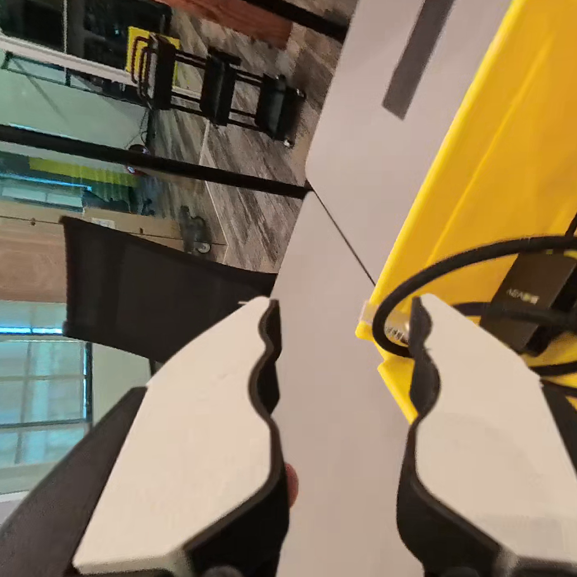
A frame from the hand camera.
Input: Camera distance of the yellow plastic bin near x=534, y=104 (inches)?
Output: 9.0 in.
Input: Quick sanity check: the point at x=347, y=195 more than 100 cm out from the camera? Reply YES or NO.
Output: NO.
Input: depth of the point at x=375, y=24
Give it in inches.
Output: 20.3 in.
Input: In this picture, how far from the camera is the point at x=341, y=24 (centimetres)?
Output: 207.1 cm.
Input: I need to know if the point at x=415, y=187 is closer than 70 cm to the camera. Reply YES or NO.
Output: YES.
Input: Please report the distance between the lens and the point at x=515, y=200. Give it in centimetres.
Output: 26.3 cm.
